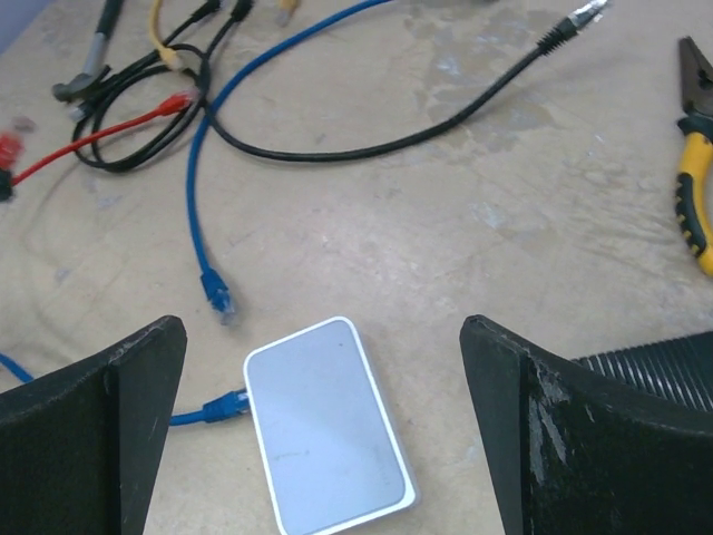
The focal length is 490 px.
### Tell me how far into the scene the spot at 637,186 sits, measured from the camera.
285 millimetres

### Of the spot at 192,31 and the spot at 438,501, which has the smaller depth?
The spot at 438,501

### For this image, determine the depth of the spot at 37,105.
489 millimetres

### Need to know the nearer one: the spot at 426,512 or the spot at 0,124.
The spot at 426,512

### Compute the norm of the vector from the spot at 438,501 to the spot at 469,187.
184 millimetres

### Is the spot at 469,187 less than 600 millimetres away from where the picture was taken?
Yep

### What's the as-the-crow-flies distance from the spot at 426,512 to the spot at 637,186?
214 millimetres

